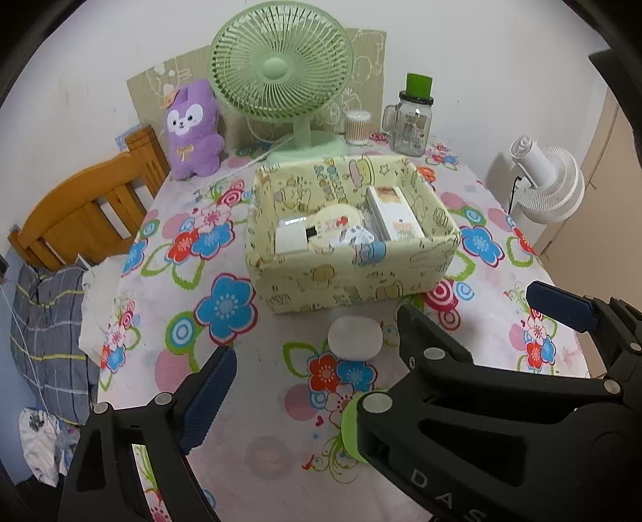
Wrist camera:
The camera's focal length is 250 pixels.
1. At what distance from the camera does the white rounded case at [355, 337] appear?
0.237 metres.
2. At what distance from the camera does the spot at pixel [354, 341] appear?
0.235 metres.
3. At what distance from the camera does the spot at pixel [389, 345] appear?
0.245 metres.
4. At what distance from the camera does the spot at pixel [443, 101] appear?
0.466 metres.
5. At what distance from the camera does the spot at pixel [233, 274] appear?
0.304 metres.
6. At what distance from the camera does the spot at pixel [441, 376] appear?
0.061 metres.
